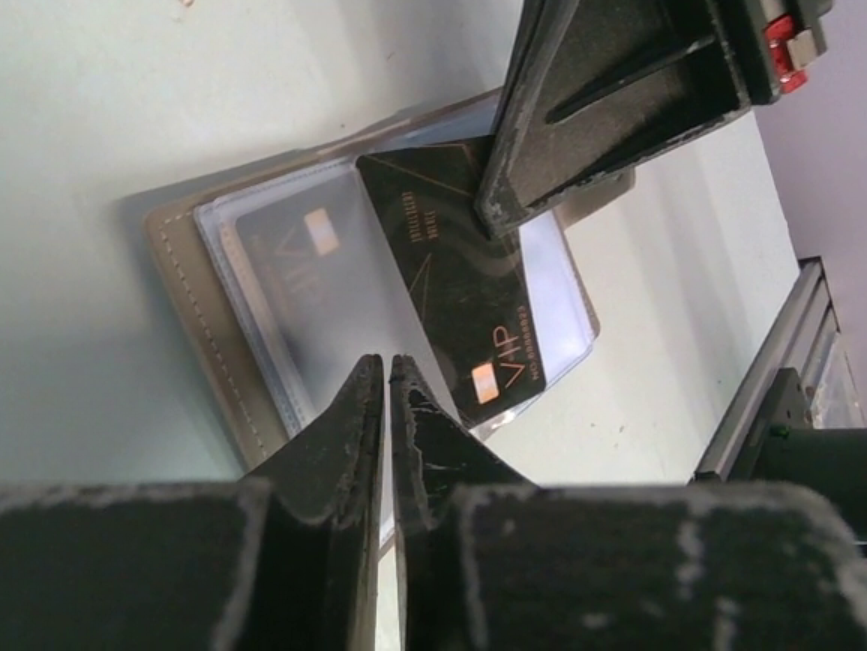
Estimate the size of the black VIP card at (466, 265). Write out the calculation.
True span ≈ 8.4 cm
Edge pixels: (423, 148), (518, 402)
Span in the image = √((518 − 423)² + (402 − 148)²) = 271 px
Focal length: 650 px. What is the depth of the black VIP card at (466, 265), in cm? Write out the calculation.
Distance from the camera = focal length × true span ÷ span in the image = 650 × 8.4 ÷ 271 = 20.1 cm
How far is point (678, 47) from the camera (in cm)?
17.9
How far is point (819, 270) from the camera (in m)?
0.610
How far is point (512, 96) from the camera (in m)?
0.189
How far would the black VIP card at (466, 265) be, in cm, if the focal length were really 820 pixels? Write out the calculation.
Distance from the camera = focal length × true span ÷ span in the image = 820 × 8.4 ÷ 271 = 25.4 cm
